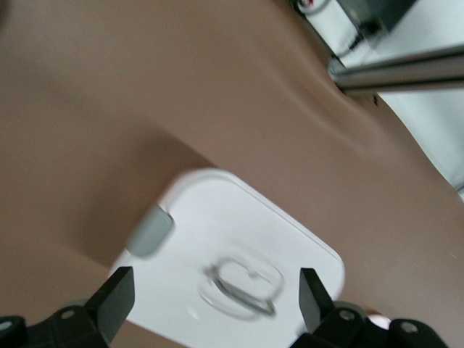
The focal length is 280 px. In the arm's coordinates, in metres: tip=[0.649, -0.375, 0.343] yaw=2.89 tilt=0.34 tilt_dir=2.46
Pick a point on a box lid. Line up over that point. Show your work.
Box lid: pixel (217, 210)
Spot straight below the gripper: (177, 195)
Gap right in the picture: about 0.049 m
Gap up in the picture: about -0.026 m
Picture right, in the arm's axes = (cos(yaw), sin(yaw)) = (cos(2.89), sin(2.89)) = (-0.969, 0.249)
Picture up, in the arm's axes = (-sin(yaw), cos(yaw)) = (-0.249, -0.969)
Move = gap right * picture right + gap up * picture up = 0.049 * (-0.969, 0.249) + (-0.026) * (-0.249, -0.969) = (-0.041, 0.037) m
Target = tip + move = (0.649, -0.375) + (-0.041, 0.037) = (0.608, -0.338) m
Length of the move = sqrt((-0.041)^2 + 0.037^2) = 0.055 m
Lined up before the move (within 0.02 m)? 0.055 >= 0.02, so no
